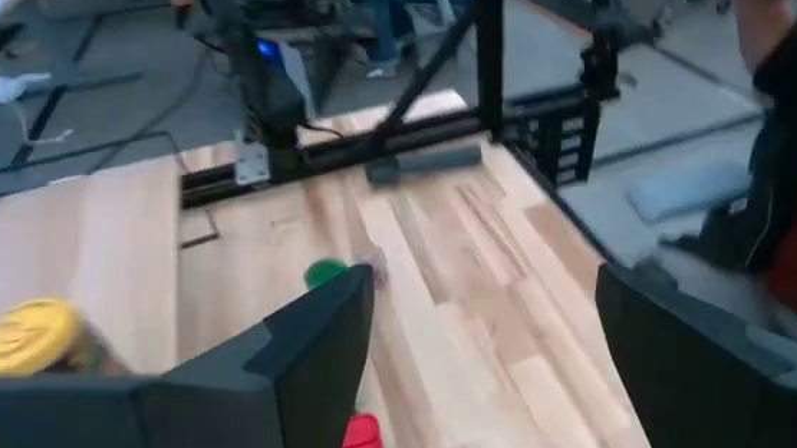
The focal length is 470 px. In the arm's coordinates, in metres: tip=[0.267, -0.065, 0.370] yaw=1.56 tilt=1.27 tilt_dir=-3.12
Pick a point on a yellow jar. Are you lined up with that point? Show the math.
Yellow jar: at (42, 341)
Going straight down, the gripper lands: below the picture
Error right in the picture ≈ -0.250 m
Error up in the picture ≈ 0.082 m
Picture right, in the arm's axes = (cos(yaw), sin(yaw)) = (cos(1.56), sin(1.56)) = (0.011, 1.000)
Picture up, in the arm's axes = (-sin(yaw), cos(yaw)) = (-1.000, 0.011)
Move = error right · picture right + error up · picture up = -0.250 · (0.011, 1.000) + 0.082 · (-1.000, 0.011) = (-0.085, -0.249) m
New position = tip + move = (0.267, -0.065) + (-0.085, -0.249) = (0.182, -0.314) m
Distance to move = √((-0.085)² + (-0.249)²) = 0.263 m
Lined up (within 0.02 m)? 0.263 ≥ 0.02, so no
